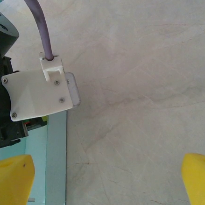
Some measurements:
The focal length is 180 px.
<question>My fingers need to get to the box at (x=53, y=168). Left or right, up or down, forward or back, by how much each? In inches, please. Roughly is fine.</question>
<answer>3 inches to the left, then 5 inches down, then 5 inches forward</answer>
